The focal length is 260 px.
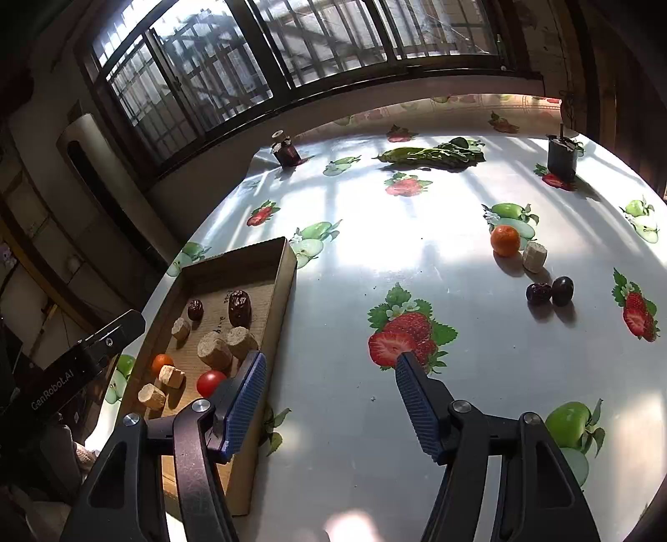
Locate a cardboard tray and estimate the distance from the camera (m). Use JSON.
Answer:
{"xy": [288, 267], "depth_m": 0.287}

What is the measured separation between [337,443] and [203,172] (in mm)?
1701

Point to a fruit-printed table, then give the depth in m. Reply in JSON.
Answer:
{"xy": [417, 259], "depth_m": 0.253}

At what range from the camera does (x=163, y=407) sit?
232 mm

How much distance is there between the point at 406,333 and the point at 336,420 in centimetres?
9.1

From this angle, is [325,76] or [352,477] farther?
[325,76]

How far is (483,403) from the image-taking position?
144 millimetres

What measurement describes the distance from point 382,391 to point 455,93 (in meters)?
1.273

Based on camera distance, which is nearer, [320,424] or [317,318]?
[320,424]

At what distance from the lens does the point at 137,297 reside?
1610 mm

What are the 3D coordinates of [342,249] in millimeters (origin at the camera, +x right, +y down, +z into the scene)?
(15, -45, 304)

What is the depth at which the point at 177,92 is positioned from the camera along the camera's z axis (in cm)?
104.3

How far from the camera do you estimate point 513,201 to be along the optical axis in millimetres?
257

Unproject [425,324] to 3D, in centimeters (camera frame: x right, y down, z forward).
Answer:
(8.1, 3.1, 20.4)

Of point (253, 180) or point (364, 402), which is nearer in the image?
point (364, 402)

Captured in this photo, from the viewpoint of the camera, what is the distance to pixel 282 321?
0.857ft

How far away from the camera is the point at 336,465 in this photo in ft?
0.501

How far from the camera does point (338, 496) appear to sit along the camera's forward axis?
5.35 inches

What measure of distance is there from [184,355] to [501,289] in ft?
1.170
